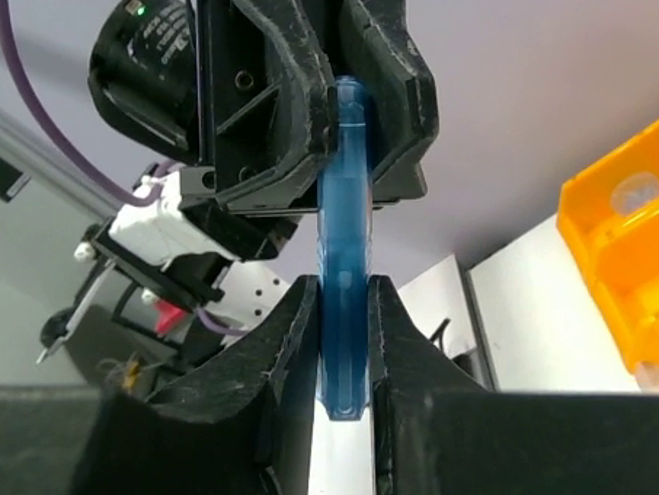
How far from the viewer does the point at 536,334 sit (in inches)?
26.66

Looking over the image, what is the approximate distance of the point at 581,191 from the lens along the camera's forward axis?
2.200ft

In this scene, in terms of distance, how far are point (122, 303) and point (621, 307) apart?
172.4cm

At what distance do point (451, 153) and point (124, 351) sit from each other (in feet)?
6.95

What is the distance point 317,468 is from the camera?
830 mm

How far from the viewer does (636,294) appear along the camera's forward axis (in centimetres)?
59.8

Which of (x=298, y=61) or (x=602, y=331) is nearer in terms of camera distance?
(x=298, y=61)

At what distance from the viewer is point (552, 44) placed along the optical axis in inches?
26.76

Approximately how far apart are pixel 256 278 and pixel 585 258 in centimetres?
36.0

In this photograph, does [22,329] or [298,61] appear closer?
[298,61]

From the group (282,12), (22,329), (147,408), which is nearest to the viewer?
(147,408)

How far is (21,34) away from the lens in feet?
2.27

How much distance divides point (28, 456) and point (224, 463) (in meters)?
0.02

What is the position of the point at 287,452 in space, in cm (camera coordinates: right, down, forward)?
(-0.6, 3.0, 8.6)

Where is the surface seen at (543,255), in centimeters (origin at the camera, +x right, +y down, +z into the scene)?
(28.6, 1.1, 74.7)

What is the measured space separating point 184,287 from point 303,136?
0.45m

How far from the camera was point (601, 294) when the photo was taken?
581 mm

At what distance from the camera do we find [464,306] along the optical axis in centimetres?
78.6

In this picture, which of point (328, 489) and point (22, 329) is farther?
point (22, 329)

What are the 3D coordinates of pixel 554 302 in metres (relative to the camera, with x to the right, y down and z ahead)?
(0.275, 0.067, 0.685)

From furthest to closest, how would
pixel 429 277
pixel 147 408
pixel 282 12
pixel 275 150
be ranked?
1. pixel 429 277
2. pixel 275 150
3. pixel 282 12
4. pixel 147 408

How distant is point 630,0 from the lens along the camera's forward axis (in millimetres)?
643

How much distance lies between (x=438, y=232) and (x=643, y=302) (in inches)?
12.90
